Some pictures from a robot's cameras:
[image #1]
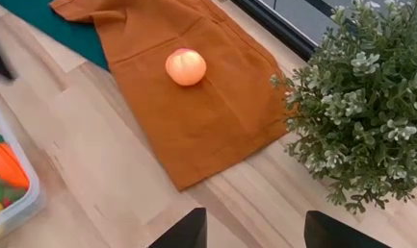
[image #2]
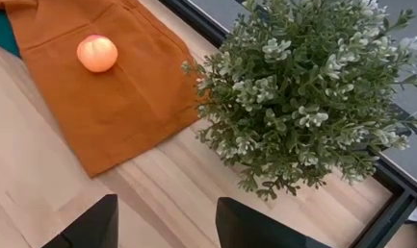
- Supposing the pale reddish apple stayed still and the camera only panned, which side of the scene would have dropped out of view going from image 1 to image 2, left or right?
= left
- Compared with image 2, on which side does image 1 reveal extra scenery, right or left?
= left
